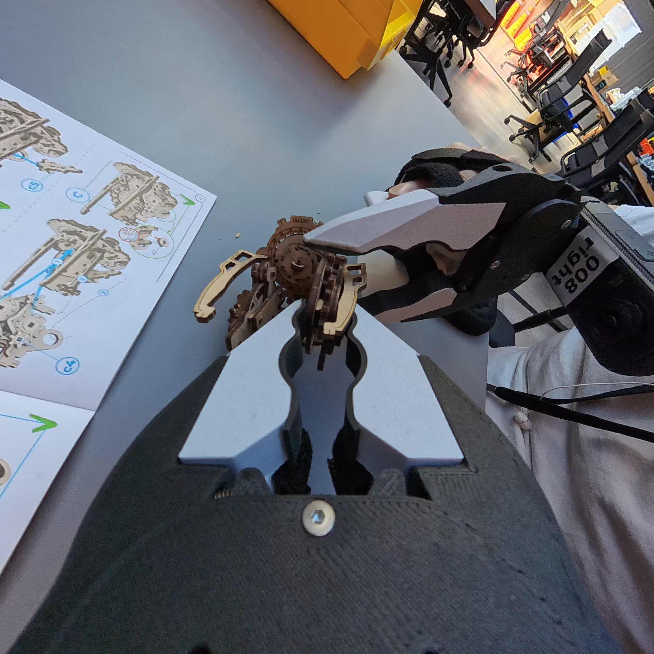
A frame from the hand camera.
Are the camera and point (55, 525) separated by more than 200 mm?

nope

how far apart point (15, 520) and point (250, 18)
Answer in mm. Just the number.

444

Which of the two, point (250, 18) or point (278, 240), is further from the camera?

point (250, 18)

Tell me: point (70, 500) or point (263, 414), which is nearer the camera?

point (263, 414)

